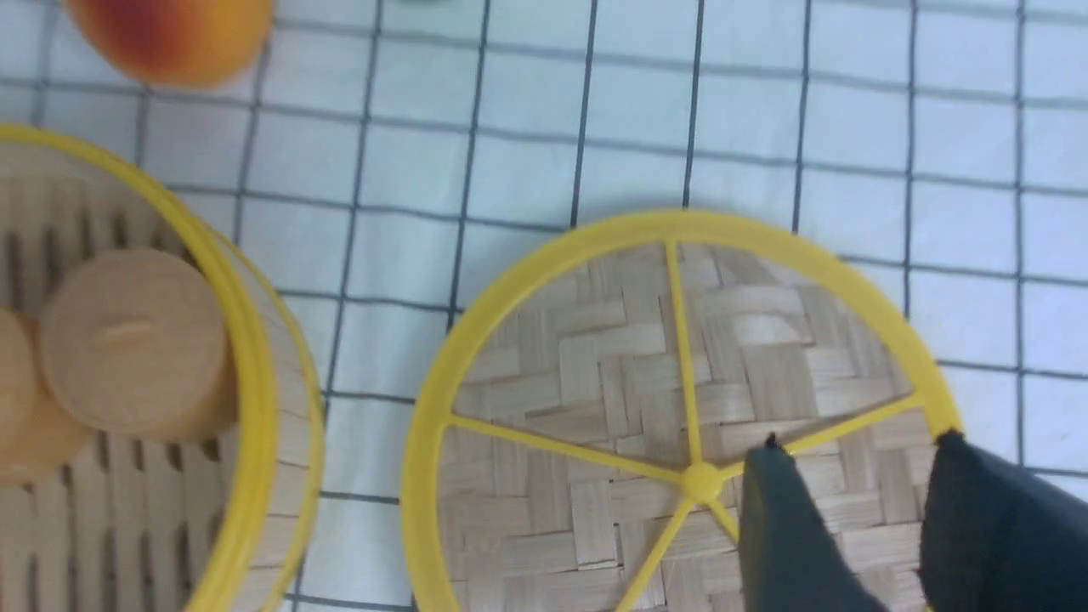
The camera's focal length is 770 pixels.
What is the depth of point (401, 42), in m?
0.371
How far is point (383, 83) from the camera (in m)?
0.367
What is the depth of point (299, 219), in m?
0.355
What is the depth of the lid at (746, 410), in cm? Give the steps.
True span ≈ 22.0 cm
Edge pixels: (413, 410), (956, 410)
Apparent span = 956 - 413 = 543 px
Depth = focal length · true span / apparent span = 770 · 22.0 / 543 = 31.2 cm
